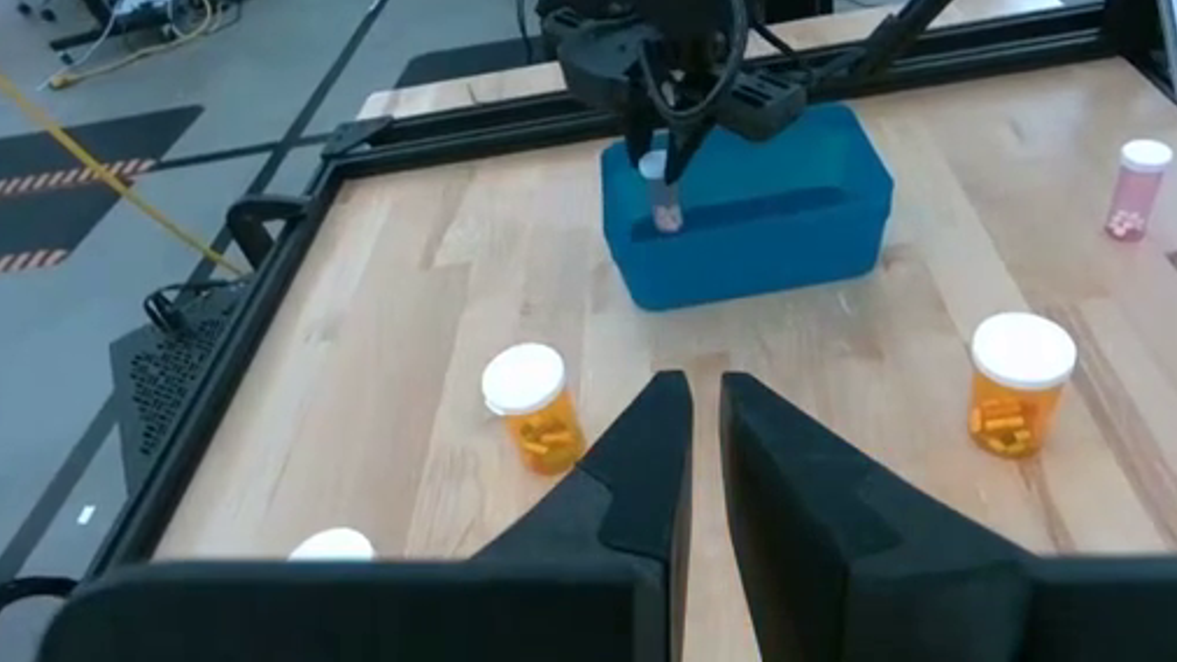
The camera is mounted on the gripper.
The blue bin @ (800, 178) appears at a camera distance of 573 mm.
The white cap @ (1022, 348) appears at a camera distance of 359 mm.
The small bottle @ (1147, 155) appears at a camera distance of 454 mm.
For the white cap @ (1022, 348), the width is 45 mm.
